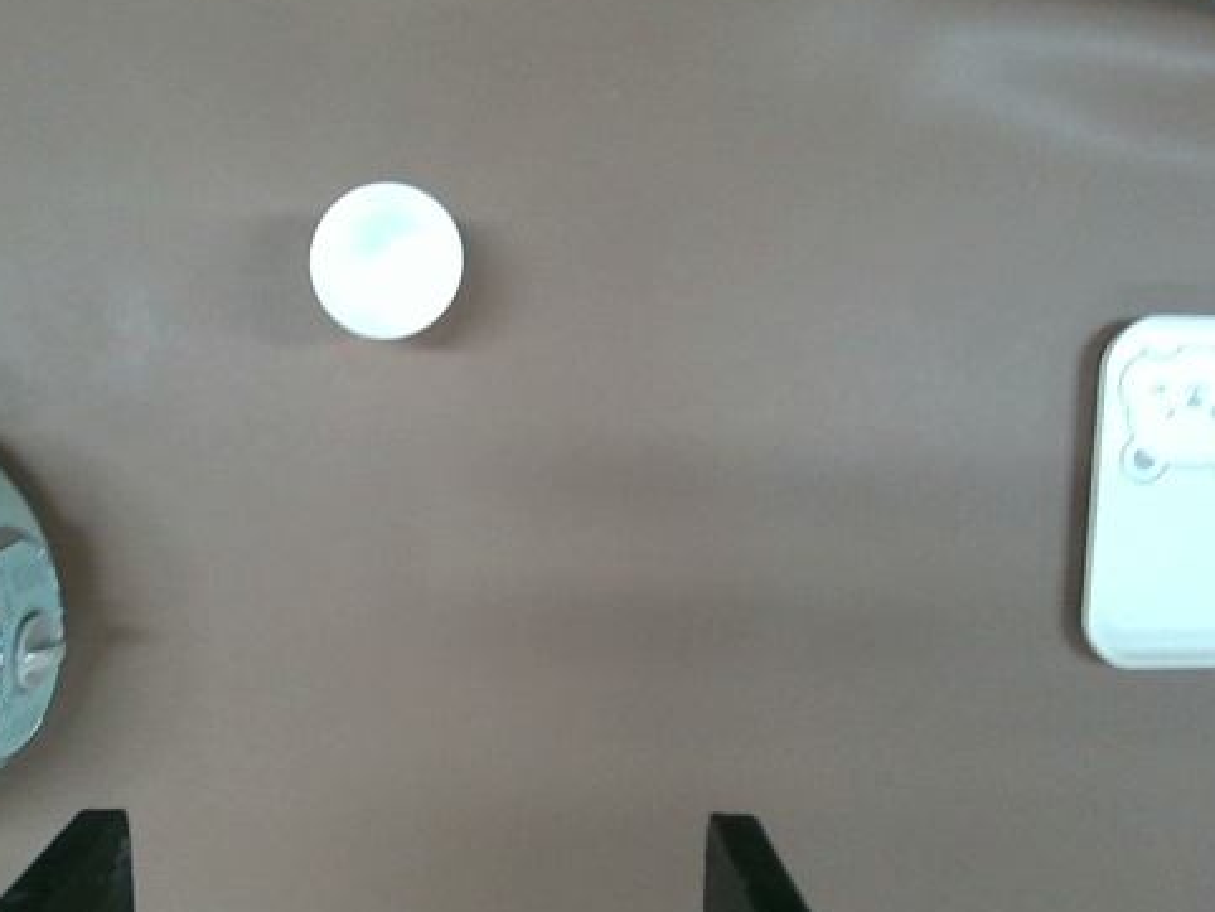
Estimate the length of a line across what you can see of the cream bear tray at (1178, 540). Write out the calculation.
Real size ≈ 22.5 cm
Edges: (1179, 316), (1179, 668)
Size in the image = 668 - 316 = 352 px
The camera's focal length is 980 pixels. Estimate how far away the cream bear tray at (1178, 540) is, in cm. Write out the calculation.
Distance from the camera = focal length × real size / size in the image = 980 × 22.5 / 352 = 62.6 cm
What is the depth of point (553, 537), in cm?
59.7
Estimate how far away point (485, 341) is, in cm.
58.4
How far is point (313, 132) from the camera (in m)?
0.567
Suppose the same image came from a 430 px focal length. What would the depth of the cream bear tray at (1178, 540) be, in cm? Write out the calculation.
Distance from the camera = focal length × real size / size in the image = 430 × 22.5 / 352 = 27.5 cm
